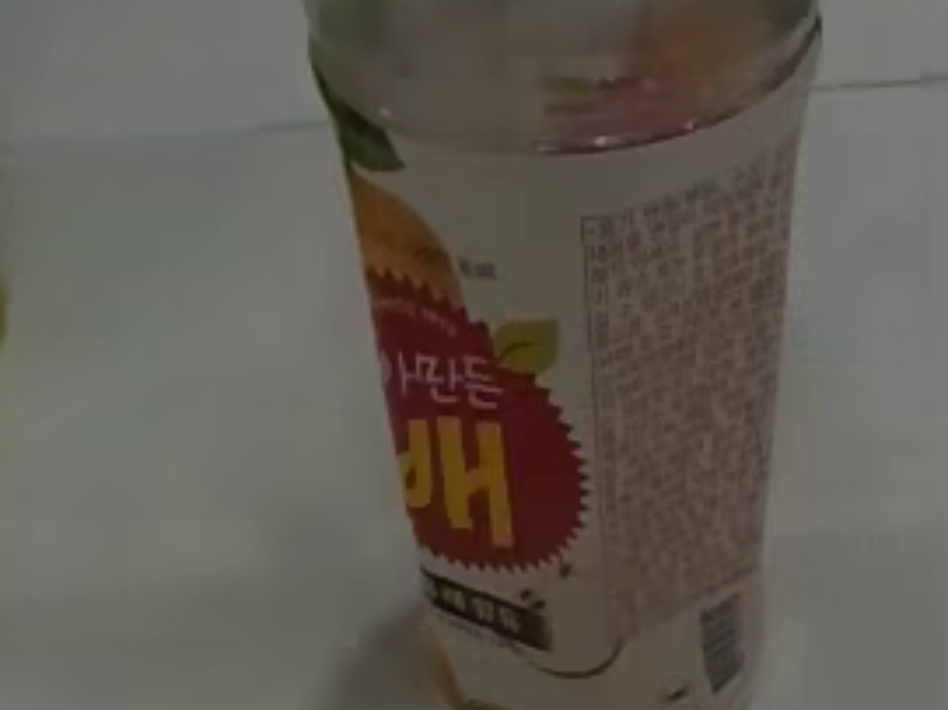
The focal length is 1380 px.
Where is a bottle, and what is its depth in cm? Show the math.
Position in the image: (568, 99)
Opposite edges: (320, 85), (809, 85)
Apparent size = 809 − 320 = 489 px
Physical size ≈ 6.1 cm
Depth = focal length × physical size ÷ apparent size = 1380 × 6.1 ÷ 489 = 17.2 cm
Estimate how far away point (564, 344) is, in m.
0.18
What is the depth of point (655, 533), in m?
0.21
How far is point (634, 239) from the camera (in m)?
0.17
